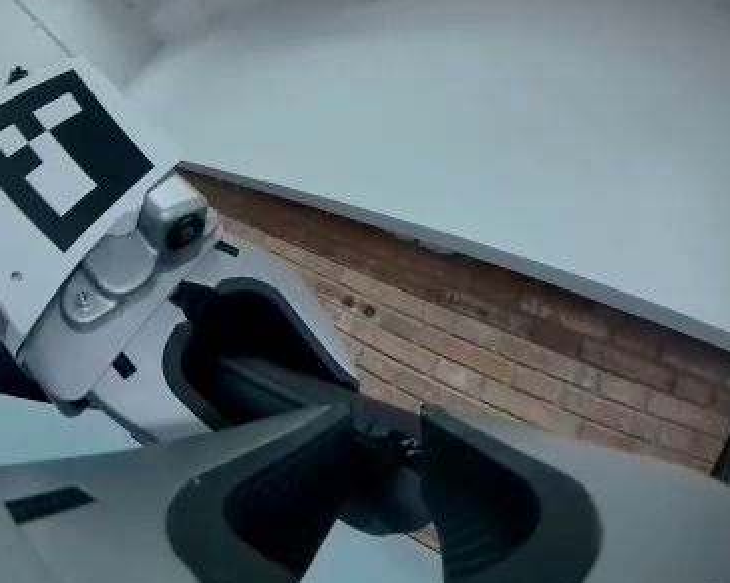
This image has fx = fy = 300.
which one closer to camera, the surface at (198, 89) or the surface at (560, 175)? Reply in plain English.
Closer: the surface at (560, 175)
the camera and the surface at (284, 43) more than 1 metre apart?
yes
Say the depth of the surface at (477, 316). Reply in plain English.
0.711 metres from the camera.
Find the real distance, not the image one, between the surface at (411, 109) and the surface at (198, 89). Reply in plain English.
Roughly 1.513 metres.
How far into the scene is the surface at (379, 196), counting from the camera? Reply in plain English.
I'd estimate 0.802 metres.
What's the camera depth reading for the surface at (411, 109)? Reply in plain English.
Looks like 0.870 metres.
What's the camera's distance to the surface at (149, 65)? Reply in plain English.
I'd say 2.222 metres.
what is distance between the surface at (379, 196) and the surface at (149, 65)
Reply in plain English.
They're about 3.267 metres apart.
